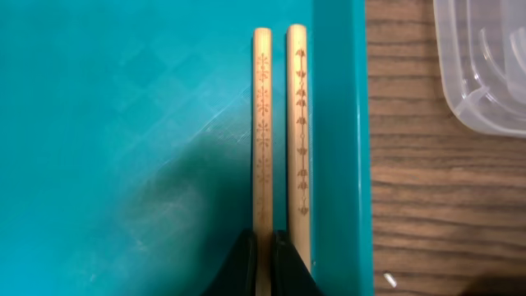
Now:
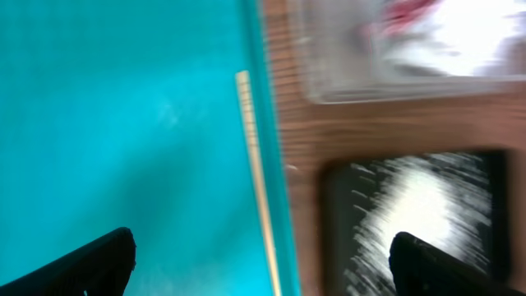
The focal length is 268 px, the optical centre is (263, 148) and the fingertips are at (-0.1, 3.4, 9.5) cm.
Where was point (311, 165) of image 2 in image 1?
[441, 283]
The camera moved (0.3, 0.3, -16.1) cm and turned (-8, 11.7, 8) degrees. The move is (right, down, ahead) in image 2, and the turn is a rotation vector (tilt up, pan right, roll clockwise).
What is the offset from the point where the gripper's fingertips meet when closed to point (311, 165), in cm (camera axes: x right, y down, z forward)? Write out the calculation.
Same point in image 1: (441, 283)
Lens distortion: small
Without the rotation = (441, 283) rotated by (8, -11.7, -8) degrees = (376, 210)
Parallax in x = 376 − 311 = 65 px
Pixels from centre = 376 − 263 = 113 px
Depth = (focal length × move right − pixels from centre × move ahead) / parallax = (268 × 0.3 − 113 × (-16.1)) / 65 = (80.4 − (-1819.3)) / 65 = 1899.7 / 65 = 29.2 cm
Right of the camera = (x − centre x) × depth / focal length = (311 − 263) × 29.2 / 268 = 5.2 cm
Down from the camera = (y − centre y) × depth / focal length = (165 − 148) × 29.2 / 268 = 1.9 cm
From the fingertips = (right, down, depth) − fingertips = (5.2, 1.9, 29.2) − (-0.1, 3.4, 9.5) = (5.3, -1.5, 19.7) cm
Between the fingers? no
